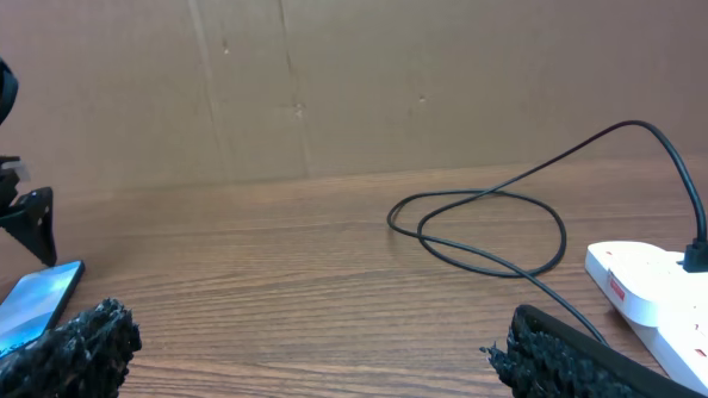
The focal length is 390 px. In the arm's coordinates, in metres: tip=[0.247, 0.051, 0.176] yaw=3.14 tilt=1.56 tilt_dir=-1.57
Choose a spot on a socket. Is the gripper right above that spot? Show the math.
Socket: pixel (649, 285)
Going straight down, the gripper lands: below the picture
Offset right in the picture ~ 0.209 m
Offset up in the picture ~ 0.141 m
Picture right, in the arm's axes = (cos(yaw), sin(yaw)) = (cos(3.14), sin(3.14)) = (-1.000, 0.002)
Picture up, in the arm's axes = (-sin(yaw), cos(yaw)) = (-0.002, -1.000)
Move = offset right * picture right + offset up * picture up = 0.209 * (-1.000, 0.002) + 0.141 * (-0.002, -1.000) = (-0.209, -0.141) m
Target = tip + move = (0.247, 0.051) + (-0.209, -0.141) = (0.038, -0.090) m
Distance to move = sqrt((-0.209)**2 + (-0.141)**2) = 0.252 m
Lined up (within 0.02 m)? 0.252 >= 0.02, so no
